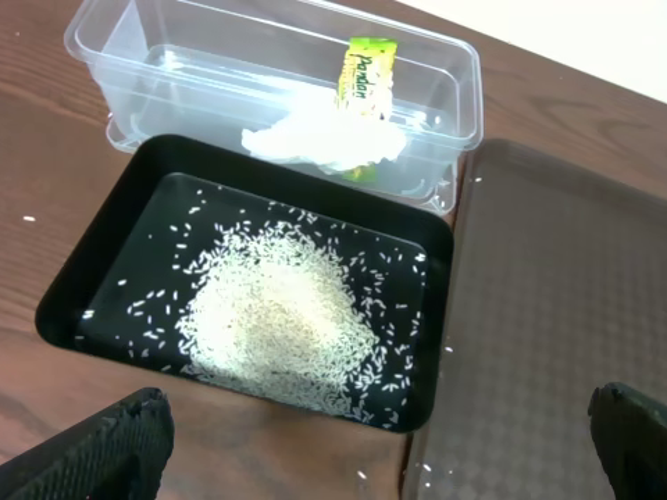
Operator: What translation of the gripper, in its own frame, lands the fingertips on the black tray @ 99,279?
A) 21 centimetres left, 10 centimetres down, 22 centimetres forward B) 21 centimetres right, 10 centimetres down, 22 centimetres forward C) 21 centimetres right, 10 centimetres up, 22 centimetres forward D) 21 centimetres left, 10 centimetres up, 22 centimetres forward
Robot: A) 21 centimetres left, 10 centimetres down, 22 centimetres forward
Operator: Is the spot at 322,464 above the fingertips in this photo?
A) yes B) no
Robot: B) no
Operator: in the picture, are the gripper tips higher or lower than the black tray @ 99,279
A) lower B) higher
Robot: A) lower
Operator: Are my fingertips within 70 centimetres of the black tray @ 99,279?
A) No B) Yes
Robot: B) Yes
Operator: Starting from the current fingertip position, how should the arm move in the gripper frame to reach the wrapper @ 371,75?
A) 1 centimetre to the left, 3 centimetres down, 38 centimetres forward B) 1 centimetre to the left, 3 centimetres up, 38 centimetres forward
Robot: B) 1 centimetre to the left, 3 centimetres up, 38 centimetres forward
